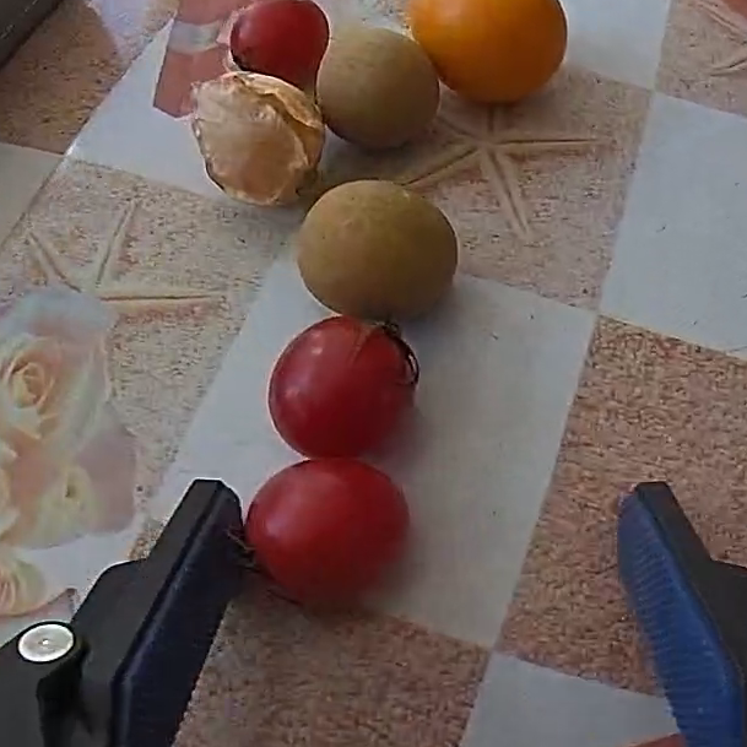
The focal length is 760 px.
Prompt: Comparing the orange seen at (485,17) with the red tomato seen at (329,521), which is smaller in real life? Answer in JSON.
Response: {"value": "red tomato"}

Prompt: Which horizontal direction in the frame leads the orange seen at (485,17) to the red tomato seen at (329,521)? Answer in JSON.
Response: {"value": "left"}

Prompt: Is the orange seen at (485,17) down or up from the red tomato seen at (329,521) as it appears in the image? Answer in JSON.
Response: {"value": "up"}

